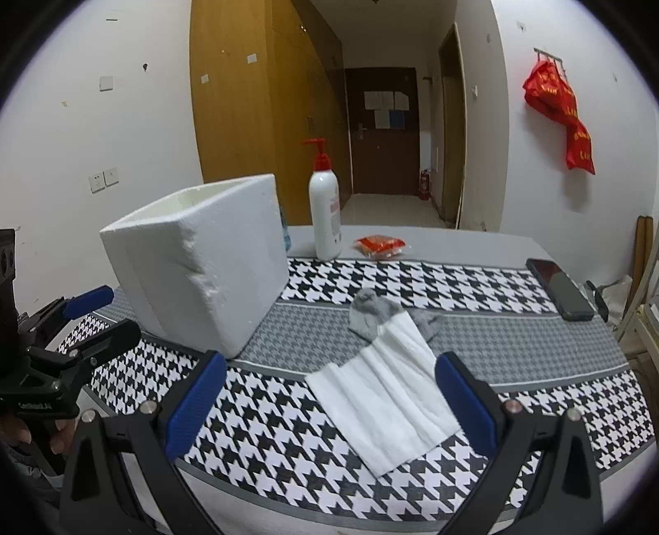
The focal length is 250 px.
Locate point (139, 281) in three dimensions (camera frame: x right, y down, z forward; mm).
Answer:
(-210, 2, 222)

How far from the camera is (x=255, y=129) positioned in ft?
4.089

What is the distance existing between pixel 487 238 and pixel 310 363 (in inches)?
17.74

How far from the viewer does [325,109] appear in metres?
2.152

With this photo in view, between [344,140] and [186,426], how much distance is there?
3.633 metres

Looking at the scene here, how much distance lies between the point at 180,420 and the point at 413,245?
0.457m

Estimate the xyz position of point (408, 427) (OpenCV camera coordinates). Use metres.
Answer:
(0.063, 0.118, 0.171)

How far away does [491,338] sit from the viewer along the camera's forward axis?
0.241 meters

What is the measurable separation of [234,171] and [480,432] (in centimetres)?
168.3

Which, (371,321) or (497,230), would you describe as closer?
(371,321)

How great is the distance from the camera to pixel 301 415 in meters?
0.195

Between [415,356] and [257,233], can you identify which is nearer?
[415,356]

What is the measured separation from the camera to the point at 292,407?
0.203 m

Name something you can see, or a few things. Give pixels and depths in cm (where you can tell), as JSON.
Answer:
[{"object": "crumpled grey sock", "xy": [371, 308], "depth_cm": 28.6}, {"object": "white foam box", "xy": [198, 263], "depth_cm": 19.1}, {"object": "white folded cloth", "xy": [387, 403], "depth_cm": 19.4}, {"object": "red packet", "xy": [381, 246], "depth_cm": 40.8}, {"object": "houndstooth mat", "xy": [288, 445], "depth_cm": 17.1}, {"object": "dark phone", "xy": [560, 294]}]

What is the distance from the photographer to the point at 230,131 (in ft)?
4.175

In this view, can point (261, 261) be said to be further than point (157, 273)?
Yes

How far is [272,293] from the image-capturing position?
0.326m

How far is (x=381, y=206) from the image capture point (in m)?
3.182
